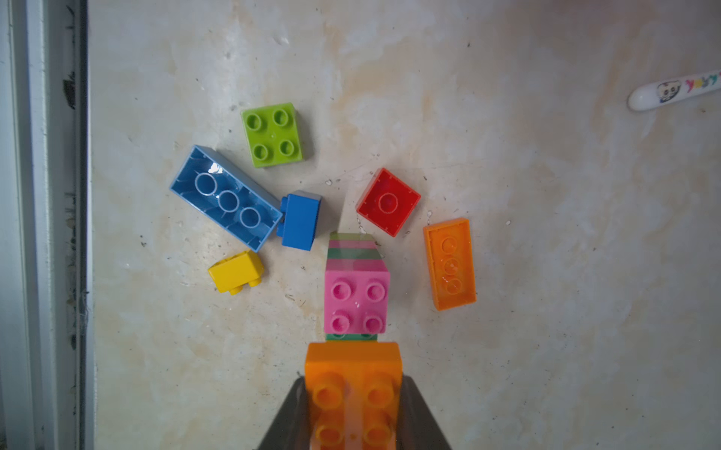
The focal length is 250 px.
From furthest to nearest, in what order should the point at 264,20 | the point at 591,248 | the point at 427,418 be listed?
the point at 591,248 > the point at 264,20 > the point at 427,418

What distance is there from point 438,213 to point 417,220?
1.8 centimetres

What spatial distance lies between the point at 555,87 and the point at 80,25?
1.048 feet

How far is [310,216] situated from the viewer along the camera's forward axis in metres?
0.162

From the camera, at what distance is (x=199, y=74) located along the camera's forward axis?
0.167 meters

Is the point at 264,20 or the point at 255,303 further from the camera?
the point at 255,303

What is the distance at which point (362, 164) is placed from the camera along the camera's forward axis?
0.186m

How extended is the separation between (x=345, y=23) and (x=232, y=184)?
125 mm

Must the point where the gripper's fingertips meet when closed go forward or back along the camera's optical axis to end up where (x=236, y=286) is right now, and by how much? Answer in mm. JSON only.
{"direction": "forward", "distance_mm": 91}

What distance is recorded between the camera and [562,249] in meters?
0.212

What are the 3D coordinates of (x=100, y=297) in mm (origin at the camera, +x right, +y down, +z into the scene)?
(-199, 43, 197)

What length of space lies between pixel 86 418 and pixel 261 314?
190 mm

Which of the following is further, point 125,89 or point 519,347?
point 519,347

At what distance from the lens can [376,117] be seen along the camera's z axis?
0.179m

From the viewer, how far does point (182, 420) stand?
228 millimetres

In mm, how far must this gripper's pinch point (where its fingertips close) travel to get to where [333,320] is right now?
35

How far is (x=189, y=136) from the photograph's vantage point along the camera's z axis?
17.4 cm

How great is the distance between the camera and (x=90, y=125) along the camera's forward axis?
17.1 cm

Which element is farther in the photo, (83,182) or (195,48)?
(83,182)

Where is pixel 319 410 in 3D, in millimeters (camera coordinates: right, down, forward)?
(-12, 55, 86)

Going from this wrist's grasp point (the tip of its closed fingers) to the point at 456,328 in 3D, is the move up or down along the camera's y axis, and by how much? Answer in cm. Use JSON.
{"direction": "down", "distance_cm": 2.3}

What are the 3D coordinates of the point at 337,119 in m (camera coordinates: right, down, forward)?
(-0.012, -0.078, 0.178)

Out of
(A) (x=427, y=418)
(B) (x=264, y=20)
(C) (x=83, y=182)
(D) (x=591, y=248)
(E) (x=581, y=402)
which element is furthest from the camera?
(E) (x=581, y=402)

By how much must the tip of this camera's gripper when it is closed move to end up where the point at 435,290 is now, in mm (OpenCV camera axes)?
(62, -13, 102)

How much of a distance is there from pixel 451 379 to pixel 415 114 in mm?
217

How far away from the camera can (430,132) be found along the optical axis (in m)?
0.184

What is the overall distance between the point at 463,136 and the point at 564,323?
185mm
